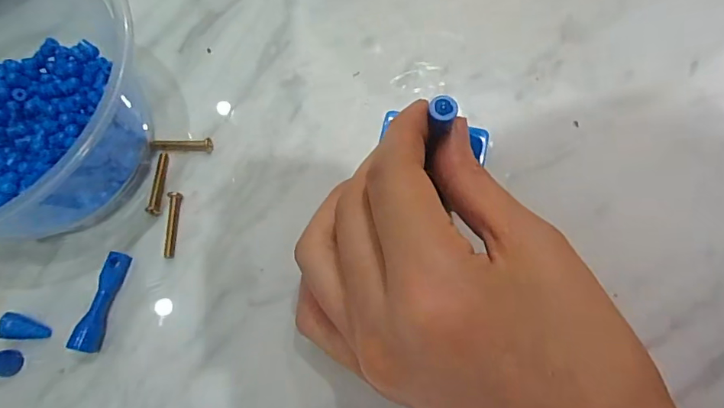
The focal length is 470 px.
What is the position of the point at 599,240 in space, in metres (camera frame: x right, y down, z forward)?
(0.094, 0.014, 0.186)

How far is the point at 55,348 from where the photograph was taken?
0.18 m

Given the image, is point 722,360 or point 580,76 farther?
point 580,76

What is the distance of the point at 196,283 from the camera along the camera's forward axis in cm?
18.5

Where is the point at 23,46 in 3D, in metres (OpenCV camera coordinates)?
(-0.159, -0.074, 0.221)

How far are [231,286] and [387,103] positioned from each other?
0.10 m

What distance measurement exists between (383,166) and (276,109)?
0.294 ft

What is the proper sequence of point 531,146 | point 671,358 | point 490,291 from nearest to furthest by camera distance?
point 490,291, point 671,358, point 531,146

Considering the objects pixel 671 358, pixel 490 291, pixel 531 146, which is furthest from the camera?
pixel 531 146

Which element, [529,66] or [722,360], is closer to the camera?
[722,360]

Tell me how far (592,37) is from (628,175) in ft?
0.22

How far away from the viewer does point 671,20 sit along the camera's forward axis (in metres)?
0.22

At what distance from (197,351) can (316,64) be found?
0.430ft

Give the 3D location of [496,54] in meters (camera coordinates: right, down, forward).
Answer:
(0.061, -0.068, 0.215)

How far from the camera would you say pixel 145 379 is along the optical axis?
173 mm

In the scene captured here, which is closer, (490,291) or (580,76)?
(490,291)

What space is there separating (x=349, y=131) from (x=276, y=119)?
0.107 ft

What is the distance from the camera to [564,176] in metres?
0.20

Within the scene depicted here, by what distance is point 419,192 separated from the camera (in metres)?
0.13

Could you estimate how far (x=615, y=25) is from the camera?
0.714 ft

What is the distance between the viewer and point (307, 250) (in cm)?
15.8

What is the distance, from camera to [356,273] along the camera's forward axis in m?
0.13
